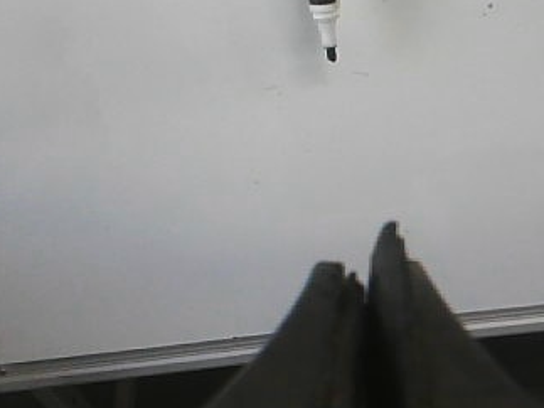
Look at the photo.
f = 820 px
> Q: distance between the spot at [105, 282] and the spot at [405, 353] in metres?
0.411 m
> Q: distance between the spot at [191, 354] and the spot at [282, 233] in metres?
0.095 m
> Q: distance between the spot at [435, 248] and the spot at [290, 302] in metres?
0.090 m
